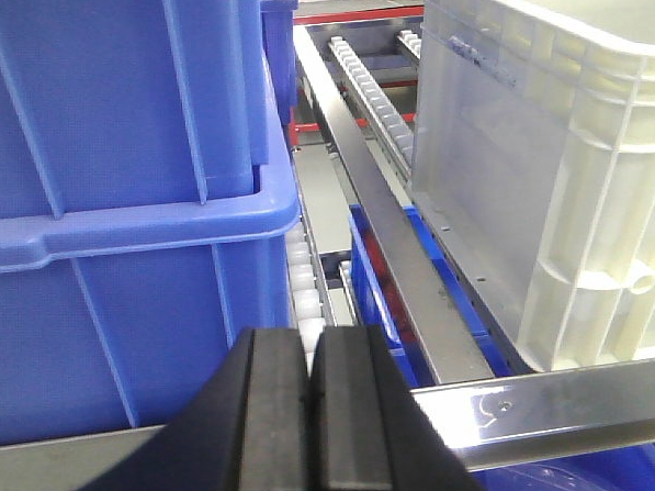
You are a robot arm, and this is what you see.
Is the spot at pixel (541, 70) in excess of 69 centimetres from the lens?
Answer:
No.
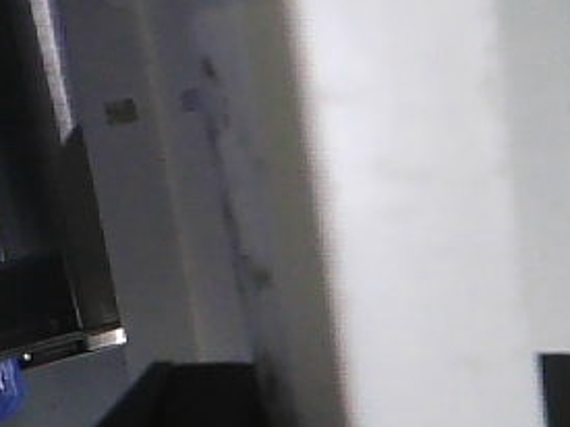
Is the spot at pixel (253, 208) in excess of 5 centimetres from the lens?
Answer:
Yes.
